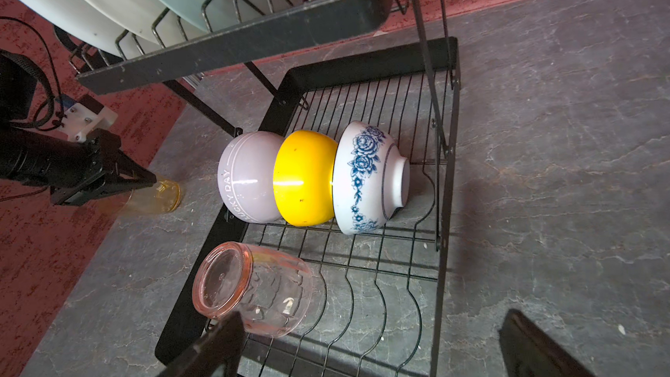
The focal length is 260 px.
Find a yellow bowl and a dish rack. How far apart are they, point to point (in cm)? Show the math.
Yellow bowl: at (304, 164), depth ≈ 27.4 cm
Dish rack: at (358, 356), depth ≈ 27.1 cm
Offset in the image plane ≈ 19.4 cm
Depth offset = 27.4 − 27.1 = 0.3 cm
Straight-line distance = √(offset in the image plane² + depth offset²) = √(19.4² + 0.3²) = 19.4 cm
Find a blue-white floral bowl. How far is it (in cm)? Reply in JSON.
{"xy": [371, 170], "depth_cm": 23.9}
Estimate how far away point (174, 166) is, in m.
0.577
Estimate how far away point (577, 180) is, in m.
0.272
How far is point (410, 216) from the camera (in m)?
0.320
